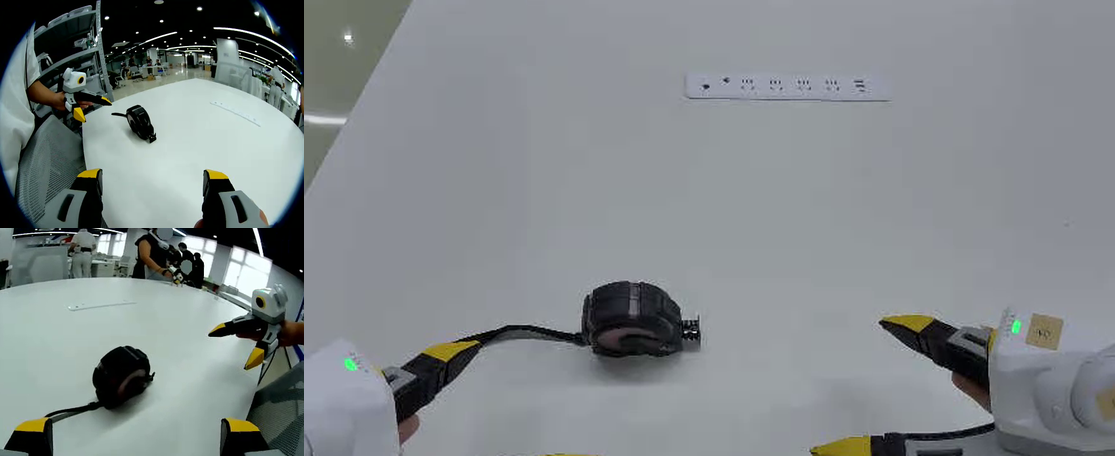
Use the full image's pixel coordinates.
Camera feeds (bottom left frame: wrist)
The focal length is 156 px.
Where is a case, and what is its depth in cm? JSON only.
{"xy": [122, 376], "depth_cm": 19.1}
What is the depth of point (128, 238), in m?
5.16
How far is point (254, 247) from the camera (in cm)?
341.1
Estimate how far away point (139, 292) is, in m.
0.89
